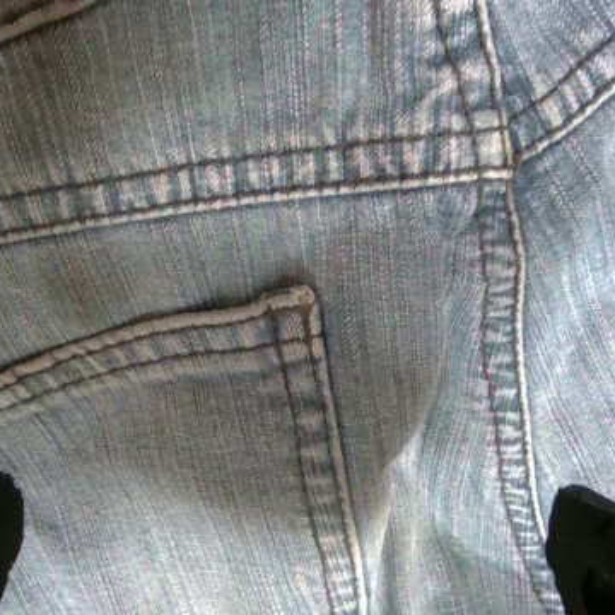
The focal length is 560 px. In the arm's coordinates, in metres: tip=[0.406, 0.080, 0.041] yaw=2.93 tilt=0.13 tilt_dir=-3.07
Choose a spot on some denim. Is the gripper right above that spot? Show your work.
Denim: pixel (308, 272)
Where the gripper would land: (262, 364)
Gap right in the picture: about 0.011 m
Gap up in the picture: about 0.025 m
Picture right, in the arm's axes = (cos(yaw), sin(yaw)) = (cos(2.93), sin(2.93)) = (-0.978, 0.210)
Picture up, in the arm's axes = (-sin(yaw), cos(yaw)) = (-0.210, -0.978)
Move = gap right * picture right + gap up * picture up = 0.011 * (-0.978, 0.210) + 0.025 * (-0.210, -0.978) = (-0.016, -0.022) m
Target = tip + move = (0.406, 0.080) + (-0.016, -0.022) = (0.390, 0.058) m
Distance to move = sqrt((-0.016)^2 + (-0.022)^2) = 0.027 m
Lined up (within 0.02 m)? 0.027 >= 0.02, so no
